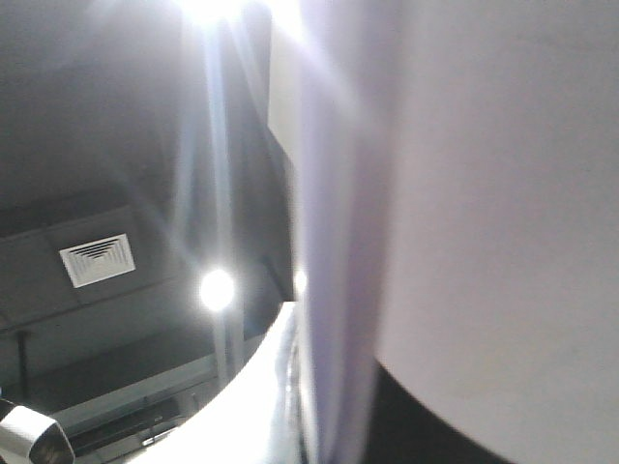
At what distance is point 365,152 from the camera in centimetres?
18.3

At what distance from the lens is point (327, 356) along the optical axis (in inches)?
3.01

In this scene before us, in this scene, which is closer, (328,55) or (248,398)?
(248,398)

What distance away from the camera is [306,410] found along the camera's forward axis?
6.5 cm

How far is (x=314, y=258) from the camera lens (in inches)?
3.40

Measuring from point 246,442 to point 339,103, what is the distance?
0.053 m

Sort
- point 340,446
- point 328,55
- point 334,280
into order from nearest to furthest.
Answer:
1. point 340,446
2. point 334,280
3. point 328,55

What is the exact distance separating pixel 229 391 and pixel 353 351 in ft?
0.070

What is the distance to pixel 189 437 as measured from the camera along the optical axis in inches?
2.53

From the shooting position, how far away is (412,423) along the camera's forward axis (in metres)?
0.067

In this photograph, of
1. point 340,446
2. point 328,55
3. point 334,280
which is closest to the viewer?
point 340,446

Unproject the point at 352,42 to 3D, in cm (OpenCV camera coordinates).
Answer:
(1.7, -7.0, 19.3)

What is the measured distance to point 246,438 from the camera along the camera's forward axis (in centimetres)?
6.1

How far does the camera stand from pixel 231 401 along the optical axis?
2.72 inches

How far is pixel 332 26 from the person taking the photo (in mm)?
196

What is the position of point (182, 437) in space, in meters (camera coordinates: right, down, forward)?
(-0.017, 0.030, 0.065)

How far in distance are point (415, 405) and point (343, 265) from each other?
3.0 centimetres

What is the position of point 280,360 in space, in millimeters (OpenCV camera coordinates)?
(-4, 22, 72)

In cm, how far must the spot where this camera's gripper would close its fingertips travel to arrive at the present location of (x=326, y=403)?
5.2

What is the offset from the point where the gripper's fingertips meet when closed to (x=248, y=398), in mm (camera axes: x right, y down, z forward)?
(-9, -4, -53)

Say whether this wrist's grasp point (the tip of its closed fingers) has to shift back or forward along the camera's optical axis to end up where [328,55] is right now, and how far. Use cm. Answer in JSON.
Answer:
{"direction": "forward", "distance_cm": 8.8}

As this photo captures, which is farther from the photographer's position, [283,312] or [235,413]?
[283,312]

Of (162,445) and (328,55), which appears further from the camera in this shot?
(328,55)

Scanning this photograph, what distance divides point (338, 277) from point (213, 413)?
3.2 centimetres
